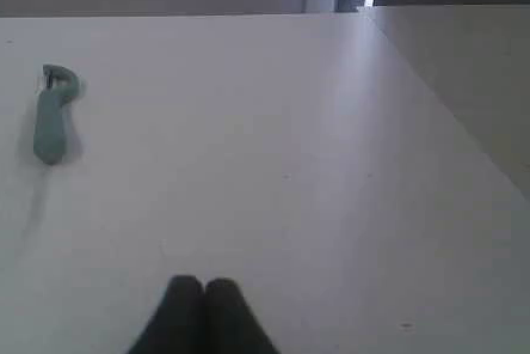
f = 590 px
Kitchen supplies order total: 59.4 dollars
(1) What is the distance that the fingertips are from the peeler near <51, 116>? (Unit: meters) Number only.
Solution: 0.396
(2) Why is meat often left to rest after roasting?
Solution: Resting lets the juices settle so that less runs out when the meat is cut.
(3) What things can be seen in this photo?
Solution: A pale tabletop, a grey-green handled tool with a curved end, and the dark tips of a gripper.
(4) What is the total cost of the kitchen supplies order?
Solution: 59.4 dollars
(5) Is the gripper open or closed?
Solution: The gripper looks closed, with its two fingers together.
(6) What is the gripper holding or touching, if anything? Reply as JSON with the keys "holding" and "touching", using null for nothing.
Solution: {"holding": null, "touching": null}
